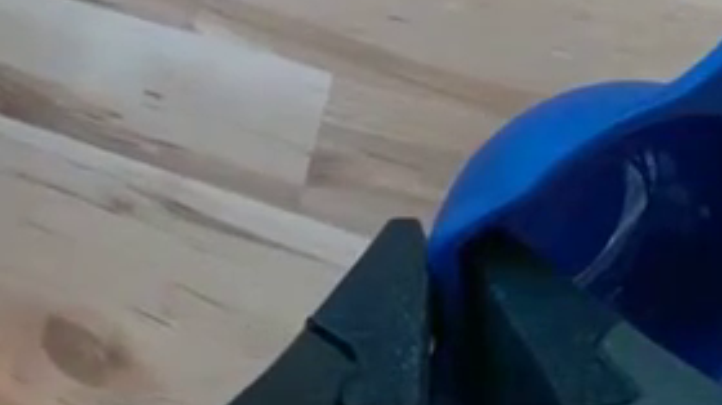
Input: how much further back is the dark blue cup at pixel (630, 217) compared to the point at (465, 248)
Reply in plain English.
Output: Roughly 3.0 cm farther from the camera.
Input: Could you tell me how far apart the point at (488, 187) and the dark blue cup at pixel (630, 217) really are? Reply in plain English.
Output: Straight line: 3.5 cm.
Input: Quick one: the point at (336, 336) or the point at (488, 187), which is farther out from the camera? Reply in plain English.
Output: The farther one is the point at (488, 187).
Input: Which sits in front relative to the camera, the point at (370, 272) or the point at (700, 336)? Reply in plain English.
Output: The closer one is the point at (370, 272).
